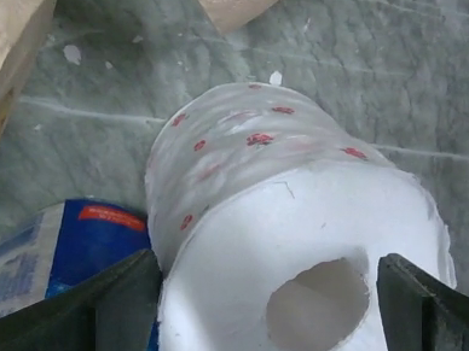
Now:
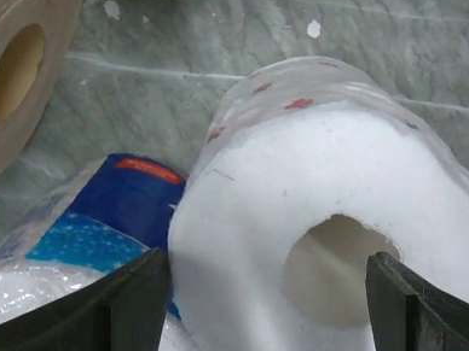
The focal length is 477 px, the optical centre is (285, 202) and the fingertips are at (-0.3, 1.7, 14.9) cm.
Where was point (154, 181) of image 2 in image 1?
[122, 231]
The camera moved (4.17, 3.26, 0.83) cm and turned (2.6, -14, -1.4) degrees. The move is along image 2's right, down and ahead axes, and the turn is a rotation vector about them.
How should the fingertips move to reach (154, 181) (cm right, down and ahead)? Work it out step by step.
In image 1: (122, 231)
Lens distortion: small
Corrected for the turn = (122, 231) rotated by (-2.6, 14, 1.4) degrees = (243, 248)
Shift in x = 243 − 154 = 89 px
Pixels from centre = 243 − 285 = -42 px
Depth = (focal length × move right − pixels from centre × move ahead) ÷ shift = (477 × 4.17 − (-42) × 0.83) ÷ 89 = (1989.09 − (-34.86)) ÷ 89 = 2023.95 ÷ 89 = 22.7 cm
Right of the camera = (x − centre x) × depth ÷ focal length = (154 − 285) × 22.7 ÷ 477 = -6.2 cm
Down from the camera = (y − centre y) × depth ÷ focal length = (181 − 202) × 22.7 ÷ 477 = -1.0 cm
From the fingertips = (right, down, depth) − fingertips = (-6.2, -1.0, 22.7) − (-0.3, 1.7, 14.9) = (-5.9, -2.7, 7.8) cm
Between the fingers? no
